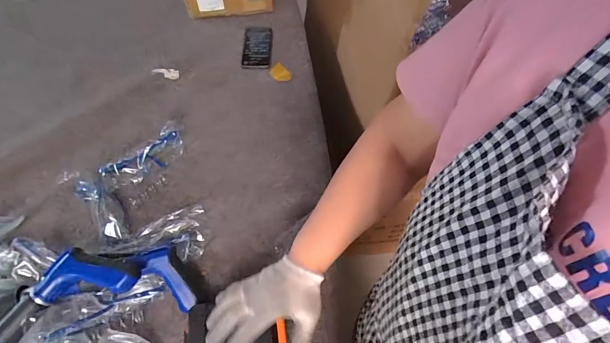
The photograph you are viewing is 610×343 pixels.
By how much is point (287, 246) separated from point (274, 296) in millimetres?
159

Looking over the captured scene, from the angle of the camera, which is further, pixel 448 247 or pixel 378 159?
pixel 378 159

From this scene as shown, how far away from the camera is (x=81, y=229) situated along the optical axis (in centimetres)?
60.4

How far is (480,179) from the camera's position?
0.219 meters

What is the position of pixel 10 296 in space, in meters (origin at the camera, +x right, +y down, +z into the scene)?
(-0.437, 0.186, 0.495)

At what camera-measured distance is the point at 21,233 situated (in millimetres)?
605

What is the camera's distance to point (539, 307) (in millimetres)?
137

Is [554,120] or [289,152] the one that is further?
[289,152]

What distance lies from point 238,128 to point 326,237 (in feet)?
1.353

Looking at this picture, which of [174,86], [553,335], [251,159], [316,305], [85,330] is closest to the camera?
[553,335]

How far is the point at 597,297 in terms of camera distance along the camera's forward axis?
140mm

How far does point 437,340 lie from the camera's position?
0.718 feet

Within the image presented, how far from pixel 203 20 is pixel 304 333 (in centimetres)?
92.3

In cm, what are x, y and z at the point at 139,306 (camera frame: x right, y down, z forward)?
(-25.8, 21.2, 52.0)

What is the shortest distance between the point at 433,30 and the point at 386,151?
72.3 cm

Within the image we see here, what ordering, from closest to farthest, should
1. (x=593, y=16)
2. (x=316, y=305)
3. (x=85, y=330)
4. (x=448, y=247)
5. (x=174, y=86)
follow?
(x=593, y=16), (x=448, y=247), (x=316, y=305), (x=85, y=330), (x=174, y=86)

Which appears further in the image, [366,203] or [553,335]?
[366,203]

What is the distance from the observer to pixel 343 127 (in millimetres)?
1134

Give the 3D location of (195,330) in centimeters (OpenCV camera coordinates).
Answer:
(-15.1, 22.0, 46.0)

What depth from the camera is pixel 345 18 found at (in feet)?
3.910

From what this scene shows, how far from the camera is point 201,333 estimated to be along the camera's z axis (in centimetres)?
45.7

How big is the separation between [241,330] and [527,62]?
1.324 feet
